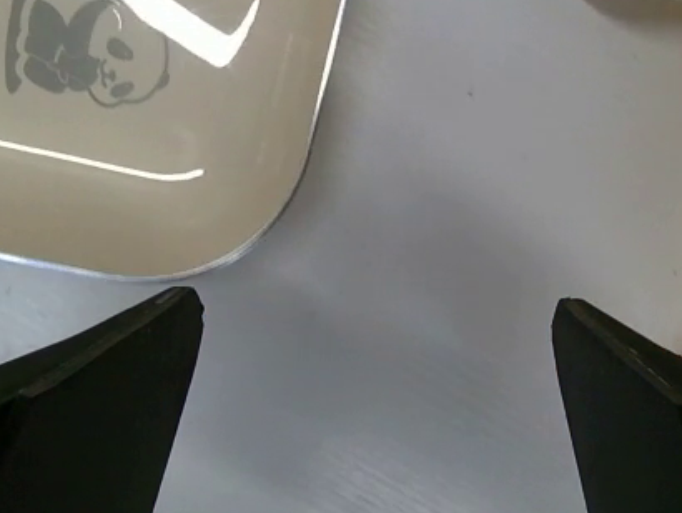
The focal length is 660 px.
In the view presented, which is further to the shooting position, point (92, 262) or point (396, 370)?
point (396, 370)

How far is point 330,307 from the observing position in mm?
234

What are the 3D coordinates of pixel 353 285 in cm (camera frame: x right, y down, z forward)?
(0.5, 1.0, 23.3)

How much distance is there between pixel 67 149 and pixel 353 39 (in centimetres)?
9.9

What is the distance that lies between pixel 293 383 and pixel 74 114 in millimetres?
116

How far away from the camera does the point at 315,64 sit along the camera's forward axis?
218 mm

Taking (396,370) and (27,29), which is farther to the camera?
(396,370)

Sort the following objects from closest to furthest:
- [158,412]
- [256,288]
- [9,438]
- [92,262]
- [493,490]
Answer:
[9,438] → [158,412] → [92,262] → [256,288] → [493,490]

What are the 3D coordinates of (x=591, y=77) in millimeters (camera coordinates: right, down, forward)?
(90, -64, 226)

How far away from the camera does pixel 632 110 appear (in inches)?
9.05

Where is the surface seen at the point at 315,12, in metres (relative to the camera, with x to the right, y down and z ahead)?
(-0.008, -0.080, 0.214)

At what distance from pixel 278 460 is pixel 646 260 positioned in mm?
157

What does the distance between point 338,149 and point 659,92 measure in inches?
4.75

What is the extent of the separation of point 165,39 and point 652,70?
171 millimetres

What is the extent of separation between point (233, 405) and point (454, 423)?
0.269 feet

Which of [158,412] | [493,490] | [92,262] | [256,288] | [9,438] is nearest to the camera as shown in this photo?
[9,438]

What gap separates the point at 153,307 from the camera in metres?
0.13

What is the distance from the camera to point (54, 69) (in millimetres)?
211

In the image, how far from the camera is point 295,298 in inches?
9.15

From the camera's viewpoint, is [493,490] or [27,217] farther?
[493,490]

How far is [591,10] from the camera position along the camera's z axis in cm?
22.2

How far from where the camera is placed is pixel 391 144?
225mm

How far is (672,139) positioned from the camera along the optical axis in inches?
9.18
